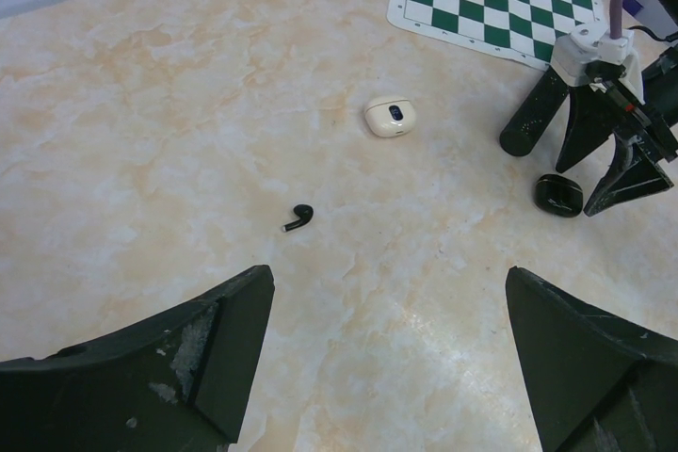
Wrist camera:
<question>Lateral shift needed to align the end effector with the cream oval capsule near (389, 110)? I need it in metres.</question>
<answer>Right by 0.003 meters.</answer>
<question>Distance from the jaw tips to the cream oval capsule near (389, 110) along the approach axis? I need it in metres.</question>
<answer>About 0.280 meters.</answer>
